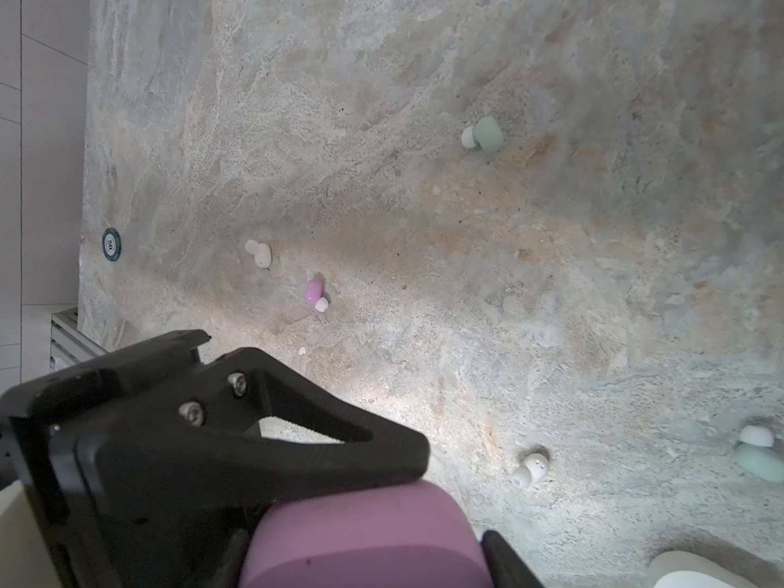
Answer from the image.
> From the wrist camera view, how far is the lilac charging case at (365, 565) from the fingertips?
about 0.8 inches
